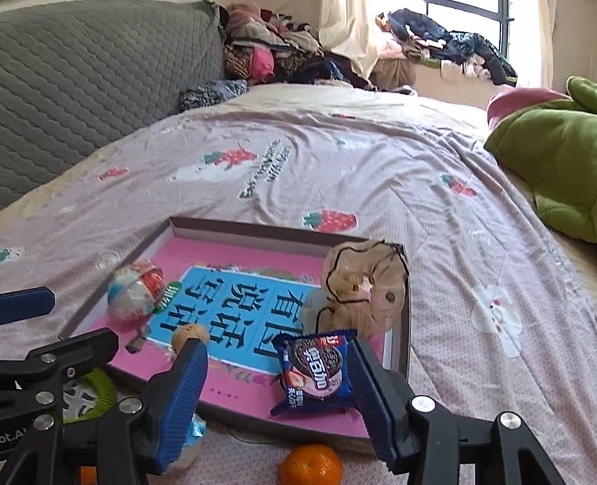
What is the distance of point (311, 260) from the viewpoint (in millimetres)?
359

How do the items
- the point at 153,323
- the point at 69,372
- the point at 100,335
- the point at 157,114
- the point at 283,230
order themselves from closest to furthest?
the point at 69,372, the point at 100,335, the point at 153,323, the point at 283,230, the point at 157,114

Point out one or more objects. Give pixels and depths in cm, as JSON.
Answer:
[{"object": "cookie packet", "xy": [315, 373], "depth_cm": 20.8}, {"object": "orange", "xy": [311, 472], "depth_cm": 15.2}]

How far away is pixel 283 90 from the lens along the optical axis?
4.616 ft

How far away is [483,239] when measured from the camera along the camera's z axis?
388 millimetres

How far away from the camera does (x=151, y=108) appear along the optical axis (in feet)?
3.473

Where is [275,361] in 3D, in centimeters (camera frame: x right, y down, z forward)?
(-1.9, 10.0, 24.8)

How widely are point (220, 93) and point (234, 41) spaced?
688 mm

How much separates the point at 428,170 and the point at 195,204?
1.419 ft

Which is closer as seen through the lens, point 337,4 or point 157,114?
point 157,114

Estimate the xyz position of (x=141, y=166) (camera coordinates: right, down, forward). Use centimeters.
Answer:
(-34.3, -17.5, 61.4)

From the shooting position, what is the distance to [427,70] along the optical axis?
7.296 feet

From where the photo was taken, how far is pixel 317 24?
81.88 inches

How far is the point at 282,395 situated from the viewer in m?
0.220

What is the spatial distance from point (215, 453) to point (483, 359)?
0.241 m

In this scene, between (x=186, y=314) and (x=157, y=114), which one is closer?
(x=186, y=314)

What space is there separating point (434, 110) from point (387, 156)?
2.483ft

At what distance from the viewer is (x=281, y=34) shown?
5.945 ft
